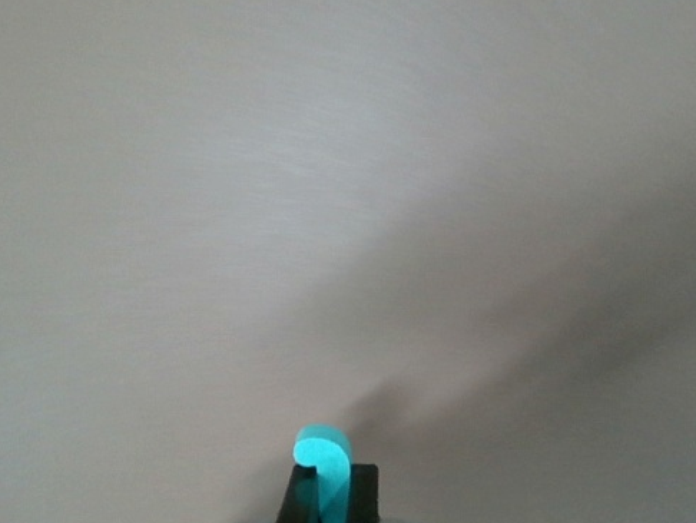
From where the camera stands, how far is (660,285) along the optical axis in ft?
0.601

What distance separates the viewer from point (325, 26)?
0.191 meters

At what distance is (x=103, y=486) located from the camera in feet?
0.715

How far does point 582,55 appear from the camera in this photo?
0.180 m

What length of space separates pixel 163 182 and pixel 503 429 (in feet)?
0.495

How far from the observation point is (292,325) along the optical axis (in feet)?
0.662

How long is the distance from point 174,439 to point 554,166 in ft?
0.561

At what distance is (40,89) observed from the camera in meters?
0.206

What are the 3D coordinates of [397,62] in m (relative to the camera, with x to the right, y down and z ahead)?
(0.017, -0.067, 0.189)

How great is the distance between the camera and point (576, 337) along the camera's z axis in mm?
188

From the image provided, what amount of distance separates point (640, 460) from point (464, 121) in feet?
0.441

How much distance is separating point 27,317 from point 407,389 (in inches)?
5.81

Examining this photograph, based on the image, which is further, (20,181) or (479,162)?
(20,181)

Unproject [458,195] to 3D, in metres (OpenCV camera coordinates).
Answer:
(0.038, -0.022, 0.190)

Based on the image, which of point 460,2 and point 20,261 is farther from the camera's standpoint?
point 20,261

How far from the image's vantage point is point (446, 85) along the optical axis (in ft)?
0.614

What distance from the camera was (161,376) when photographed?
0.690ft

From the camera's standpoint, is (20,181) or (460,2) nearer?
(460,2)

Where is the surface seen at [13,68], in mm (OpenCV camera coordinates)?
(-121, -70, 207)

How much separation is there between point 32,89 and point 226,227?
0.286ft

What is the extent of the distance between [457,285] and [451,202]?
2.9 cm
